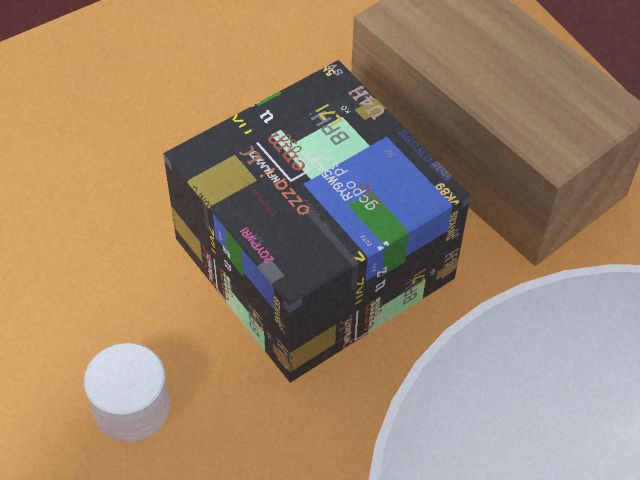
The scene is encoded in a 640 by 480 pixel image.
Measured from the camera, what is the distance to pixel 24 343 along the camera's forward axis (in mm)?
448

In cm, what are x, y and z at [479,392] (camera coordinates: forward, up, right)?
(41.1, -5.1, 5.3)

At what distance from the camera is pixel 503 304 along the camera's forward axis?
402 mm

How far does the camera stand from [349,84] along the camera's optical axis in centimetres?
44.8

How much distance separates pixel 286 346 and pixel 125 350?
55mm

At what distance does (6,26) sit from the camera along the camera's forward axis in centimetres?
173.9

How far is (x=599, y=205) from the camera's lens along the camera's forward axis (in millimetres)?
472

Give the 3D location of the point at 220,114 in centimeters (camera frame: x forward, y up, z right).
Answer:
(51.0, 5.2, -4.1)

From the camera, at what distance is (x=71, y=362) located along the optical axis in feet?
1.455

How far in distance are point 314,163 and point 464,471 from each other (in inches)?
4.59

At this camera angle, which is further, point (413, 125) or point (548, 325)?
point (413, 125)

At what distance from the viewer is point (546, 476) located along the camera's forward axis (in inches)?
16.33

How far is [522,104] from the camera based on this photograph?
0.447m

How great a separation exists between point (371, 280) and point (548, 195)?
0.071 meters

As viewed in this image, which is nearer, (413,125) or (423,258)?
(423,258)

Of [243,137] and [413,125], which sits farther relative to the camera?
[413,125]

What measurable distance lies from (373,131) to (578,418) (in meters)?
0.123
